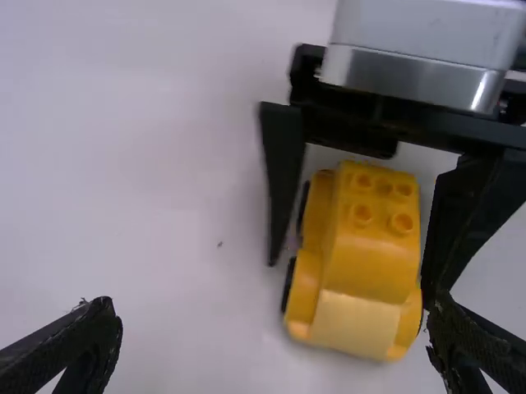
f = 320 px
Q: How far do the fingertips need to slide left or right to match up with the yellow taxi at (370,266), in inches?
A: Centering the tool tip on the yellow taxi at (370,266) calls for a sideways translation of 1.5in to the right.
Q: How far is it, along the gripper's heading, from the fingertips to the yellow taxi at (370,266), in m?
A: To be level with the yellow taxi at (370,266), the gripper must still advance 0.026m.
